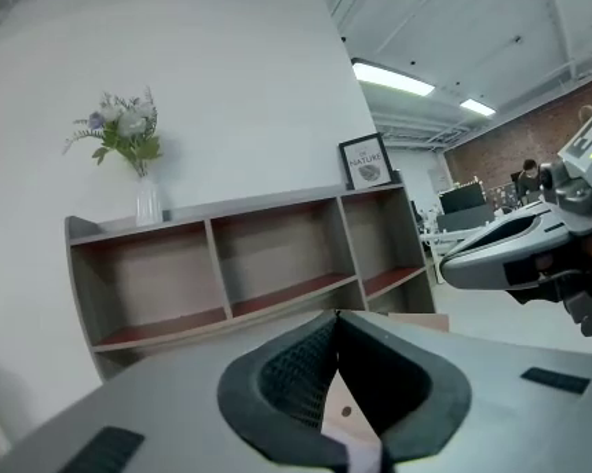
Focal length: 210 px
- distant one of the point at (483, 112), the point at (194, 282): the point at (483, 112)
- point-to-point distance the point at (194, 282)–the point at (186, 124): 46.2 centimetres
- distance camera to the point at (258, 76): 65.0 centimetres
- the point at (438, 87) distance to camera: 240.1 centimetres
- the point at (186, 124) depth estimate: 56.8 centimetres
- proximity winner the point at (430, 253) vs the point at (332, 219): the point at (332, 219)
